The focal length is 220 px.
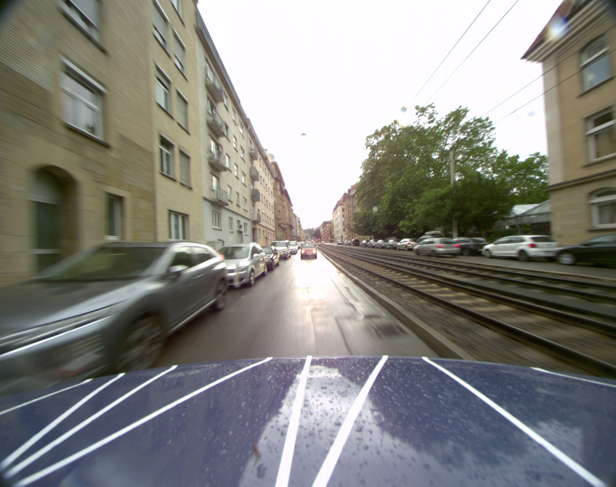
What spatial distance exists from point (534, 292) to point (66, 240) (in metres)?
14.2

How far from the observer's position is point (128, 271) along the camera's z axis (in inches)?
161

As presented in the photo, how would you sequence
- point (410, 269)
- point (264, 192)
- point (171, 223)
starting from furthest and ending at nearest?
point (264, 192), point (410, 269), point (171, 223)

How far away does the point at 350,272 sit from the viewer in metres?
12.5

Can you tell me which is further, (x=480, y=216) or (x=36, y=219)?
(x=480, y=216)

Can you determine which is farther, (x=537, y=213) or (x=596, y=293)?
(x=537, y=213)

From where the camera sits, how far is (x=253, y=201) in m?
27.6

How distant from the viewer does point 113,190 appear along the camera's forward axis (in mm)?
7835

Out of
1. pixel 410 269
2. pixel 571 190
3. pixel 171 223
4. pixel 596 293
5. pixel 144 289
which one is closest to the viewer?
pixel 144 289

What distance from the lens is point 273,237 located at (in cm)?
4211

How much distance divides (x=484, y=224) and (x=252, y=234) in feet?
80.5

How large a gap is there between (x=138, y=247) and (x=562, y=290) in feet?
47.4

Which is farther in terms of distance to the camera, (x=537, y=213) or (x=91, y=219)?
(x=537, y=213)

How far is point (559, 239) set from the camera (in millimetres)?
14518

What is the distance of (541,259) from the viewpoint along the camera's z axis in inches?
456

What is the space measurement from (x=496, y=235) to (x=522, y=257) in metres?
9.95

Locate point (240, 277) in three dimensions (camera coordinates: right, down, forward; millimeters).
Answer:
(-2258, 1124, 7563)

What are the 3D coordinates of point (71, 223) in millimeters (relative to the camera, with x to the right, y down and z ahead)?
(-6901, -589, 6597)

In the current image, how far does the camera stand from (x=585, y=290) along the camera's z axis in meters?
6.59

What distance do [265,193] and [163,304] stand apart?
3482 cm

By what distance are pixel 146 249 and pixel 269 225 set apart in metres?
29.9

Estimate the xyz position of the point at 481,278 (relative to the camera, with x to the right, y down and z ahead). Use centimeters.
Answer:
(726, 148, 936)

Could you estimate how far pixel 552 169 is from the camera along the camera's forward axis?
1470 cm
